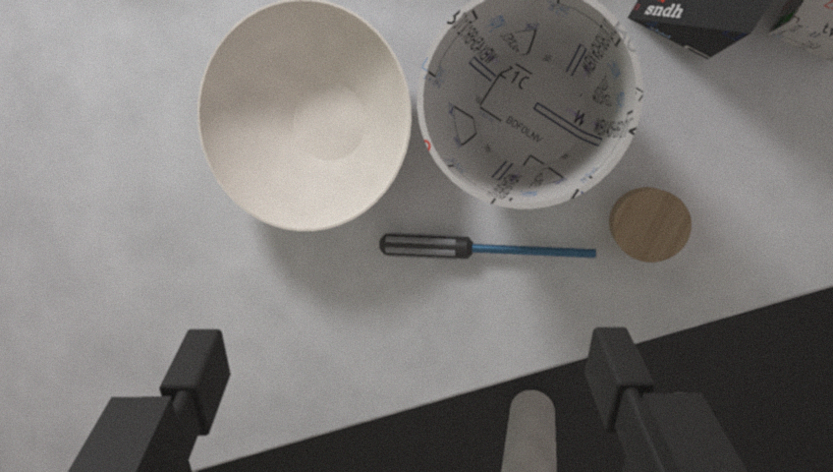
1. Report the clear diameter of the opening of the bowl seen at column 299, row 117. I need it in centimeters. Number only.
12.7
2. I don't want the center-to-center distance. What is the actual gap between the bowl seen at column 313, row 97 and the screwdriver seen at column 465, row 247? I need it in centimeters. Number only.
3.1
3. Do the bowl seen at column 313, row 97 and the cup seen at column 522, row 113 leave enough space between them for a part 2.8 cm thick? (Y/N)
N
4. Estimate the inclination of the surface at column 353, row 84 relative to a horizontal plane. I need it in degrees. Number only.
36
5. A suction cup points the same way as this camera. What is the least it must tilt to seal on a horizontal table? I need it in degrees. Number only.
15
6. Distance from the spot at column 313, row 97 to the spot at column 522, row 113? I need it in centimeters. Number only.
13.3
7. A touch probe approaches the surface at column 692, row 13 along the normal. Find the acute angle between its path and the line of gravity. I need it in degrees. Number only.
55
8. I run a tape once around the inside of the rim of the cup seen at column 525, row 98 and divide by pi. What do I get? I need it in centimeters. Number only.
9.0
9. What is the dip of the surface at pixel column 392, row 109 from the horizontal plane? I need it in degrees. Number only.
46
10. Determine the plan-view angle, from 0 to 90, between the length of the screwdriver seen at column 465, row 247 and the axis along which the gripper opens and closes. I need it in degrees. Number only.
1
